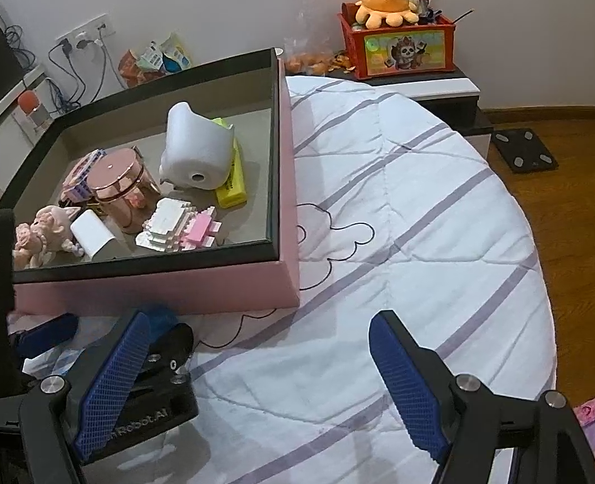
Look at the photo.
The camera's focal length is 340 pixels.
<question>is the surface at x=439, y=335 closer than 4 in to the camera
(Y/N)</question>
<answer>N</answer>
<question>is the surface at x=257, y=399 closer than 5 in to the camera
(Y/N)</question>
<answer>N</answer>
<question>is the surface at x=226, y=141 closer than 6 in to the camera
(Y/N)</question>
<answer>N</answer>
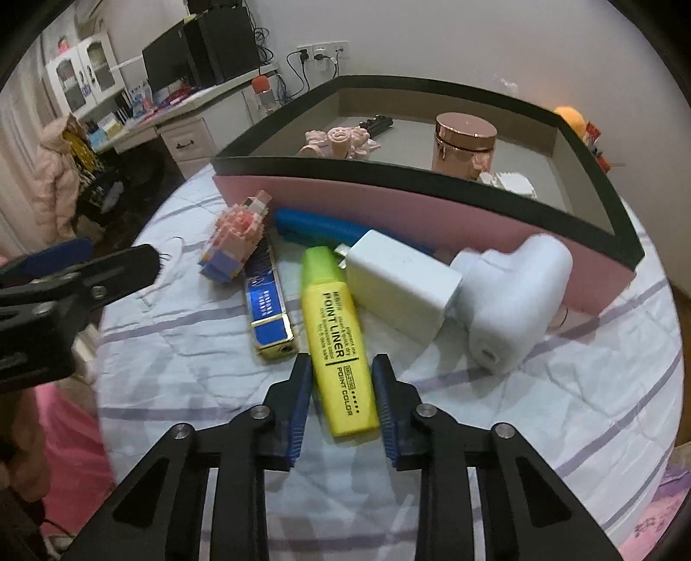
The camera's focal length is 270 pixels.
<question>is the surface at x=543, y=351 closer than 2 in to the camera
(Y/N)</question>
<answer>N</answer>
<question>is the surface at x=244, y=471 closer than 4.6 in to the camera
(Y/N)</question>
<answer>Y</answer>
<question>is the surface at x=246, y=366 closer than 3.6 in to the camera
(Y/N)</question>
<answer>N</answer>
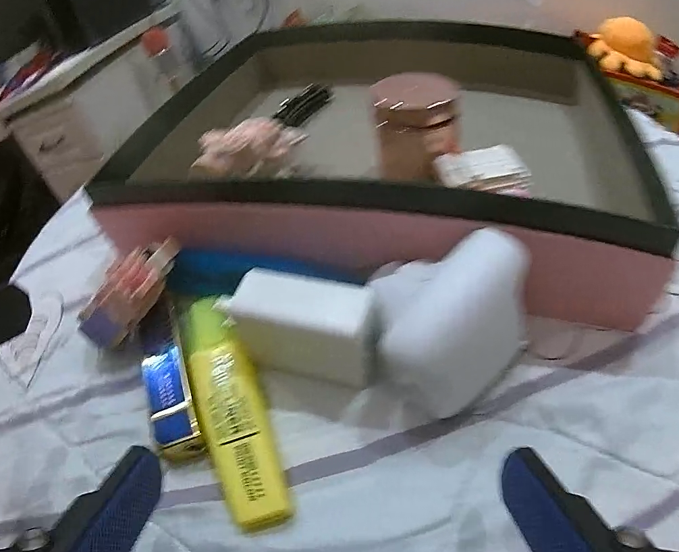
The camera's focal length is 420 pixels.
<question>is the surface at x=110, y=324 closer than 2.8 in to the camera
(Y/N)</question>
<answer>N</answer>
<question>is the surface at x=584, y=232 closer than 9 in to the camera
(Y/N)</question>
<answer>Y</answer>
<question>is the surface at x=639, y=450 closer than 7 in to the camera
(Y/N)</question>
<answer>Y</answer>
